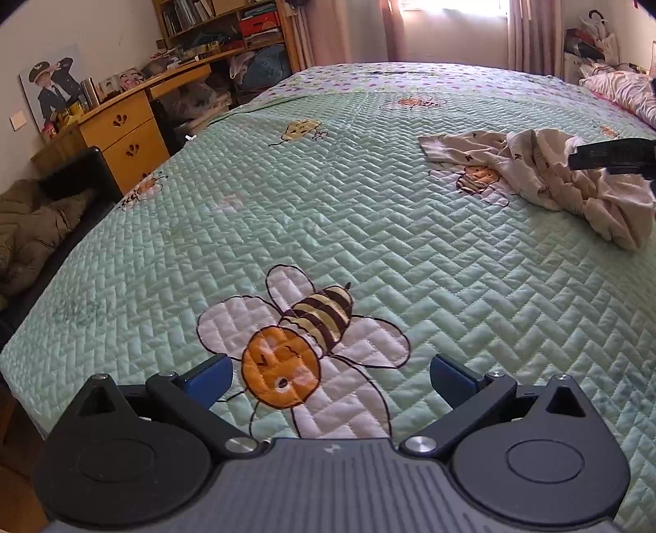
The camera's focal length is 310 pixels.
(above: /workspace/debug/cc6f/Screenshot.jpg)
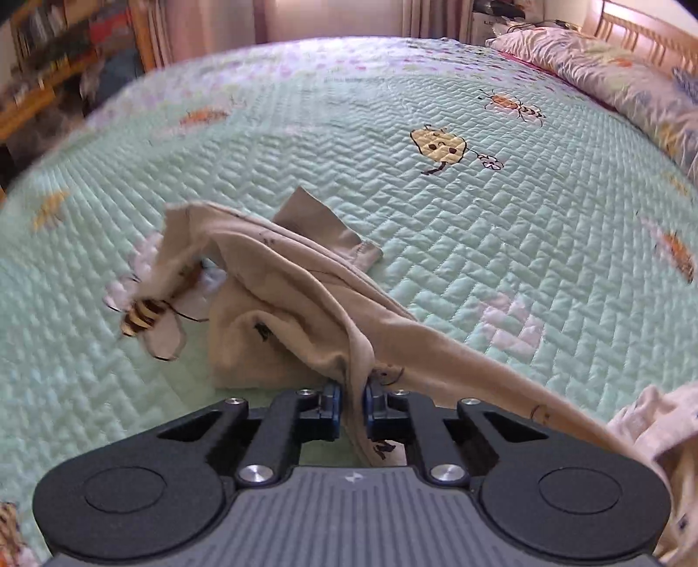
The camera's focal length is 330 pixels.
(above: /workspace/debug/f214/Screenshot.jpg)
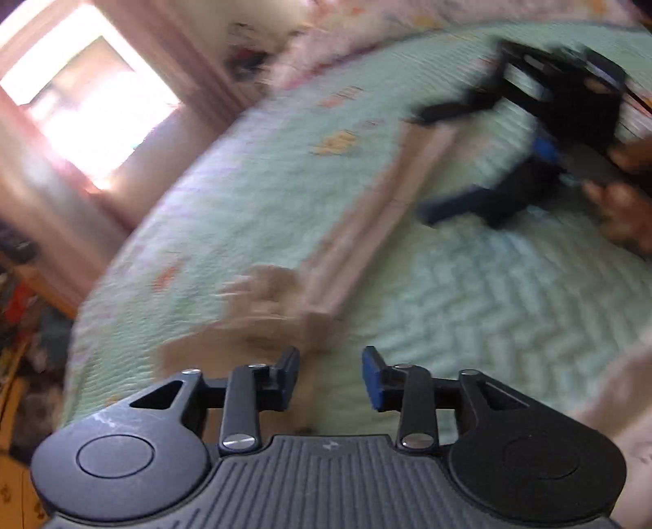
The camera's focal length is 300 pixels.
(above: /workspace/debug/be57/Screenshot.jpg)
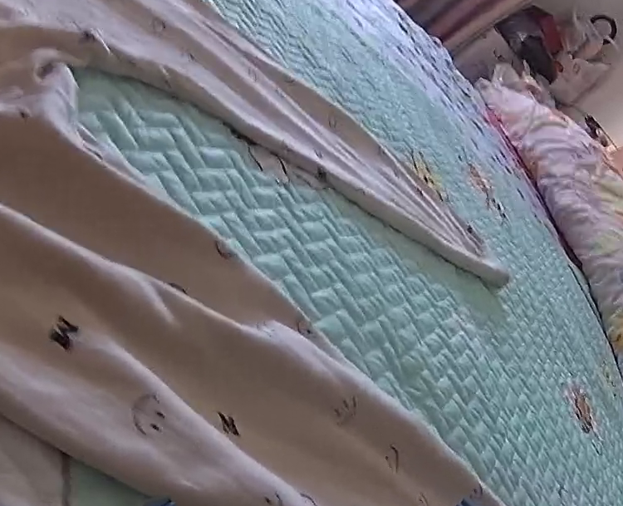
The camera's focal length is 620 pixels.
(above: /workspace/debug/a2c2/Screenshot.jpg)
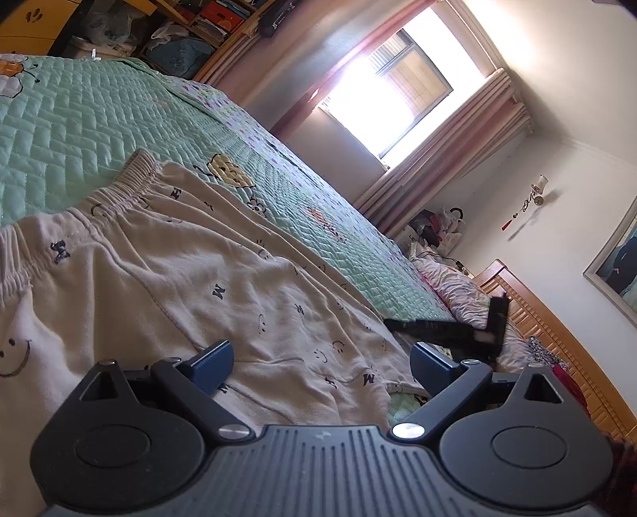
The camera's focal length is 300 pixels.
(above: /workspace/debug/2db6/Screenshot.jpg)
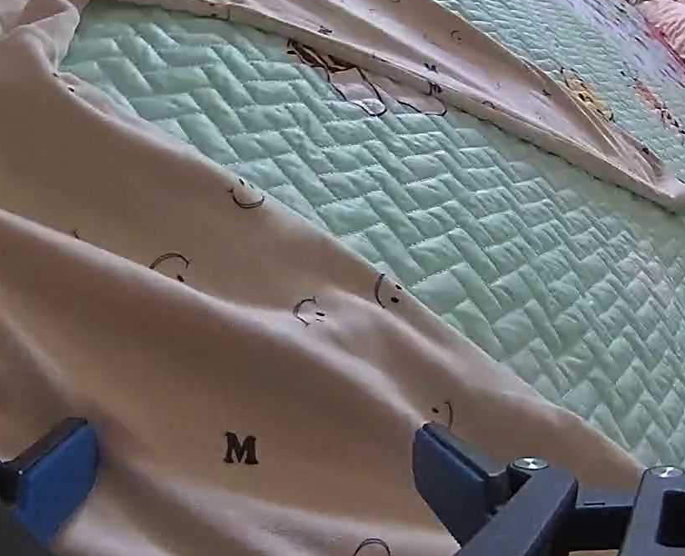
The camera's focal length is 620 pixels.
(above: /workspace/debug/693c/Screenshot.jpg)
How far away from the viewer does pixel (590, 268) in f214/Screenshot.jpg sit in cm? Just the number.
23.1

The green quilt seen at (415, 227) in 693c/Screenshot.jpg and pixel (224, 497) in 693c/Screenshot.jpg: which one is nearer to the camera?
pixel (224, 497) in 693c/Screenshot.jpg

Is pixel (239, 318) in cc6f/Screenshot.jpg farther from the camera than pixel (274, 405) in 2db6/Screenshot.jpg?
Yes

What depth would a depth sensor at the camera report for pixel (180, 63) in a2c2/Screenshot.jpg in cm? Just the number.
40.9

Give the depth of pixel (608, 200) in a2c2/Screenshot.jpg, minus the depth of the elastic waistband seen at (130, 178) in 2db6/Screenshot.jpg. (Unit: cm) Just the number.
132.3

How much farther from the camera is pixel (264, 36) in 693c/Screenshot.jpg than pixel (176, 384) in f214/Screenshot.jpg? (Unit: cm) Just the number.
14.2

